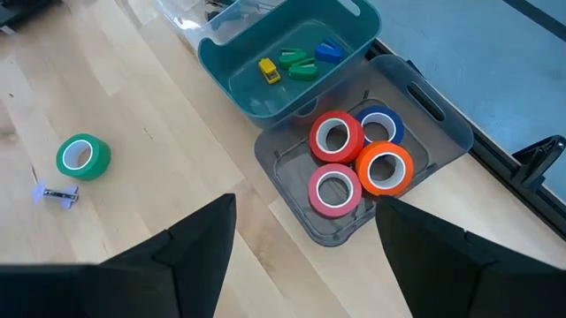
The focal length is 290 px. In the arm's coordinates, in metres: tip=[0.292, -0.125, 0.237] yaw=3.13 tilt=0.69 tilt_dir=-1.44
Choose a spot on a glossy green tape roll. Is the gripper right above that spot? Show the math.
Glossy green tape roll: pixel (83, 142)
Where the gripper would land: (315, 237)
Offset right in the image ≈ -0.313 m
Offset up in the image ≈ 0.125 m
Image right, in the arm's axes = (cos(yaw), sin(yaw)) = (cos(3.13), sin(3.13)) = (-1.000, 0.012)
Image up, in the arm's axes = (-sin(yaw), cos(yaw)) = (-0.012, -1.000)
Move = offset right · image right + offset up · image up = -0.313 · (-1.000, 0.012) + 0.125 · (-0.012, -1.000) = (0.311, -0.129) m
New position = tip + move = (0.292, -0.125) + (0.311, -0.129) = (0.603, -0.254) m
Distance to move = √(0.311² + (-0.129)²) = 0.337 m
Lined up (within 0.02 m)? 0.337 ≥ 0.02, so no
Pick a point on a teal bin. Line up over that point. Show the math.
Teal bin: pixel (302, 22)
Where the gripper would land: (315, 237)
Offset right in the image ≈ -0.010 m
Offset up in the image ≈ 0.313 m
Image right, in the arm's axes = (cos(yaw), sin(yaw)) = (cos(3.13), sin(3.13)) = (-1.000, 0.012)
Image up, in the arm's axes = (-sin(yaw), cos(yaw)) = (-0.012, -1.000)
Move = offset right · image right + offset up · image up = -0.010 · (-1.000, 0.012) + 0.313 · (-0.012, -1.000) = (0.006, -0.313) m
New position = tip + move = (0.292, -0.125) + (0.006, -0.313) = (0.298, -0.438) m
Distance to move = √(0.006² + (-0.313)²) = 0.313 m
Already lined up (within 0.02 m)? 0.313 ≥ 0.02, so no
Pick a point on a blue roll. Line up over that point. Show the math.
Blue roll: pixel (380, 115)
Where the gripper would land: (315, 237)
Offset right in the image ≈ 0.085 m
Offset up in the image ≈ 0.146 m
Image right, in the arm's axes = (cos(yaw), sin(yaw)) = (cos(3.13), sin(3.13)) = (-1.000, 0.012)
Image up, in the arm's axes = (-sin(yaw), cos(yaw)) = (-0.012, -1.000)
Move = offset right · image right + offset up · image up = 0.085 · (-1.000, 0.012) + 0.146 · (-0.012, -1.000) = (-0.087, -0.145) m
New position = tip + move = (0.292, -0.125) + (-0.087, -0.145) = (0.205, -0.270) m
Distance to move = √((-0.087)² + (-0.145)²) = 0.169 m
Already lined up (within 0.02 m)? 0.169 ≥ 0.02, so no
